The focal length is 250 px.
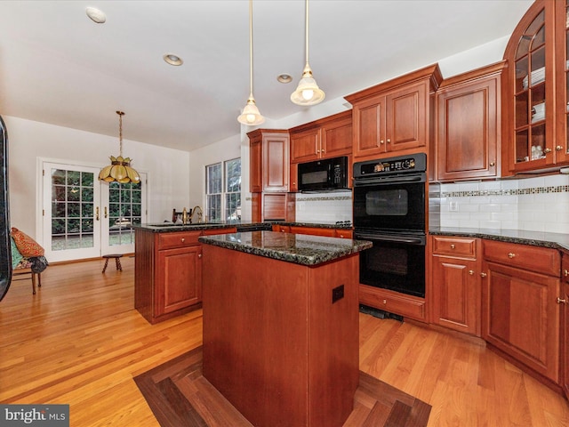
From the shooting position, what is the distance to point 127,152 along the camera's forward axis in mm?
5582

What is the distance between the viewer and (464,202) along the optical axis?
2457 mm

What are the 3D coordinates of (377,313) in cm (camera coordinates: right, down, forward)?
(94, 101, 249)

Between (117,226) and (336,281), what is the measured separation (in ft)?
19.2

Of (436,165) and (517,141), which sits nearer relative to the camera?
(517,141)

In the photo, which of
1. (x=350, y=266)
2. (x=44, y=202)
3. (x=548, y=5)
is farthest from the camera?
(x=44, y=202)

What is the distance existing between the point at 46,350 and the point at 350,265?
2.41 meters

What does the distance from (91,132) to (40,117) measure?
0.84 metres

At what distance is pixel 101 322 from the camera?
2.37m

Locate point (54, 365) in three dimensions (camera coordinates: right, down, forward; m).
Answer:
(-1.61, 1.06, 1.73)

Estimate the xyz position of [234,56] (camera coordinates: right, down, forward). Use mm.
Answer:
(-520, -1624, 2551)

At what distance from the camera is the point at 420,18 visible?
2023 millimetres

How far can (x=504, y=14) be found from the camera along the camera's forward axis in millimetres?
1986

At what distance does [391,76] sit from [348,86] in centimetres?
52

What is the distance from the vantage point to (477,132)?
2.13 meters

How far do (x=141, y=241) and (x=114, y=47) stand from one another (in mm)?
1919

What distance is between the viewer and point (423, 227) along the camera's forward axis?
7.14 ft

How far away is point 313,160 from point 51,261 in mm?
5265

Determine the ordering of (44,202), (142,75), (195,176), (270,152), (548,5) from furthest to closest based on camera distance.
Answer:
(195,176), (44,202), (270,152), (142,75), (548,5)

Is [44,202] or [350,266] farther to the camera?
[44,202]

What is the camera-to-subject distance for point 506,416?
4.32 ft

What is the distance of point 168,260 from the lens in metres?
2.36

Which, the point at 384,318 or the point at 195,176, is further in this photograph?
the point at 195,176
